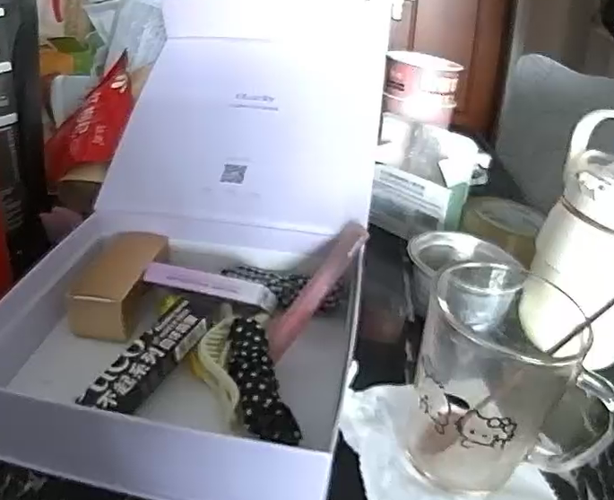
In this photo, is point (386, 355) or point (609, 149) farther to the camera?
point (609, 149)

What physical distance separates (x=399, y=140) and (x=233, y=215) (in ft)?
0.74

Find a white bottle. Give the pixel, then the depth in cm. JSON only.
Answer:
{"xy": [591, 250], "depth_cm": 35.3}

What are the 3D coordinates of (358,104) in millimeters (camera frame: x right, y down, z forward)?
(48, -132, 484)

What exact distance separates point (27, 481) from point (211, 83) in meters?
0.38

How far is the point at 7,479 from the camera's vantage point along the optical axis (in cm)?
25.5

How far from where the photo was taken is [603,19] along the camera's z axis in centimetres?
189.6

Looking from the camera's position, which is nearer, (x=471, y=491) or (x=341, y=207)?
(x=471, y=491)

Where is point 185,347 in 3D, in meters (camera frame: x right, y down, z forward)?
(-0.077, 0.061, 0.337)

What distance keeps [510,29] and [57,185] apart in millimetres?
3724

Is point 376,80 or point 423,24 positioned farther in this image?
point 423,24

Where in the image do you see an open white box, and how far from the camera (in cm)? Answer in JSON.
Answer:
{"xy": [116, 434], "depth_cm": 23.9}

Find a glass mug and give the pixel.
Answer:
(492, 384)

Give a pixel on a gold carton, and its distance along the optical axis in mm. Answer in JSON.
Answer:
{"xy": [116, 290], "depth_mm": 361}

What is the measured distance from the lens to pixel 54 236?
49.9 cm

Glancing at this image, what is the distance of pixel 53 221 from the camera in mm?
491

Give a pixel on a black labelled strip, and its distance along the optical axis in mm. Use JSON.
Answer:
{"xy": [138, 371], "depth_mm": 304}

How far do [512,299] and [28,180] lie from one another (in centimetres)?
41.8

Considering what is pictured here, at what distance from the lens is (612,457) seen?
315 mm

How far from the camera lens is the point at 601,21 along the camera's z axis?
192.1 centimetres

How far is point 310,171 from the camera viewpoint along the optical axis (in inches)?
17.60

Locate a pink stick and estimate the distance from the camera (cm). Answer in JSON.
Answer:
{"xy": [317, 294], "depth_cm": 37.3}

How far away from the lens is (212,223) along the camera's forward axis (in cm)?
43.1
